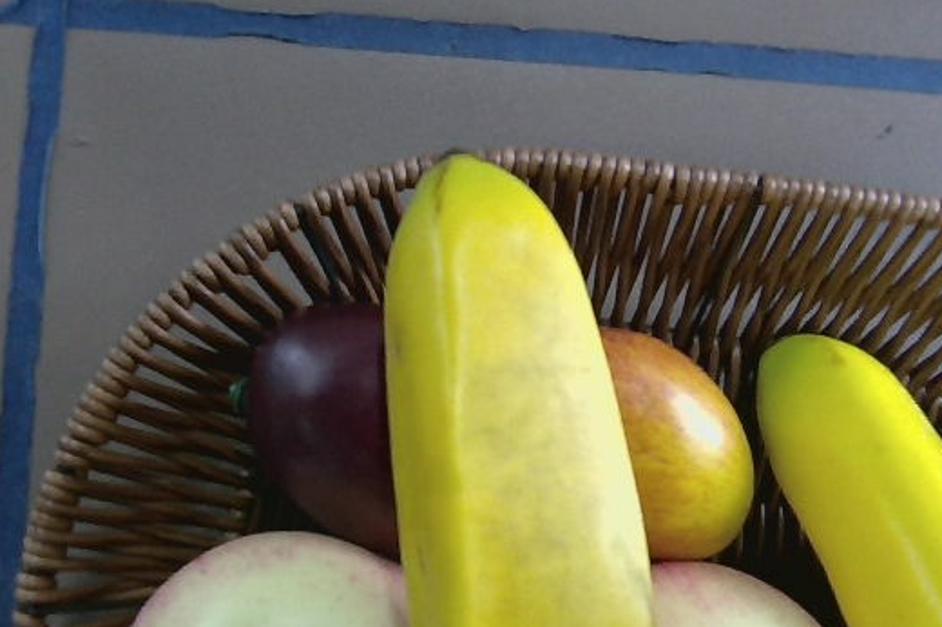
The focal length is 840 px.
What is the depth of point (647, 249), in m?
0.210
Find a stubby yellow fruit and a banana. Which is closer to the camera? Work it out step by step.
Stubby yellow fruit: pixel (689, 448), depth ≈ 18.0 cm
Banana: pixel (520, 517), depth ≈ 13.8 cm
Depths: 13.8 < 18.0
Closer to the camera: banana
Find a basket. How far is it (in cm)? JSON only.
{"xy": [718, 261], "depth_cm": 21.1}
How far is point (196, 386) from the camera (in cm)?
20.5
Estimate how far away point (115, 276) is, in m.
0.236
